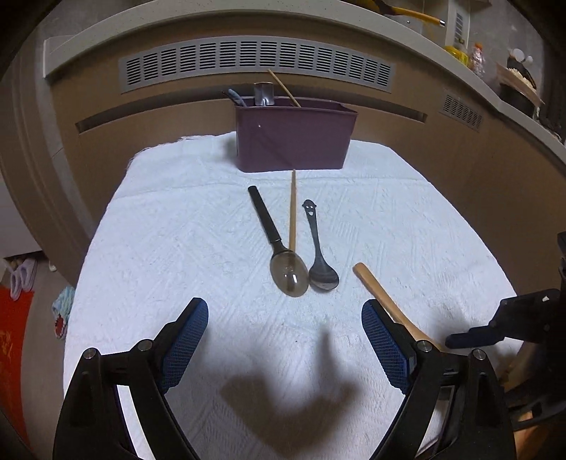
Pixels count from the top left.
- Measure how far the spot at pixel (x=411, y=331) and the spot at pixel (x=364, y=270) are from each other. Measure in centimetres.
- 7.7 cm
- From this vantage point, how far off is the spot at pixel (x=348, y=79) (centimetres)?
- 35.7 cm
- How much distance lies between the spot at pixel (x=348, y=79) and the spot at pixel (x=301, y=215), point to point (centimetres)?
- 34.7 cm
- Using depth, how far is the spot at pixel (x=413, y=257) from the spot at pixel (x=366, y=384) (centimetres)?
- 16.1 cm
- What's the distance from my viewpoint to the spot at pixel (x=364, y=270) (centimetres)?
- 20.3 cm
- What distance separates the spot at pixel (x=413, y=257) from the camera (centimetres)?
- 22.8 cm
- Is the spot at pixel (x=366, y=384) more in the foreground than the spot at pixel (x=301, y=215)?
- Yes
